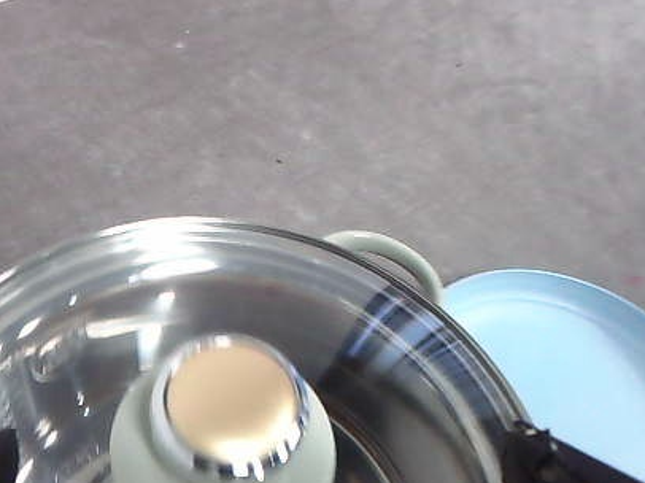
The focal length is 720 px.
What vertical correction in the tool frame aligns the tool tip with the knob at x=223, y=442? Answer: 37 millimetres down
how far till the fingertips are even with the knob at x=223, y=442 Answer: about 62 millimetres
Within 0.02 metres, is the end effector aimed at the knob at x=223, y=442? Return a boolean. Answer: false
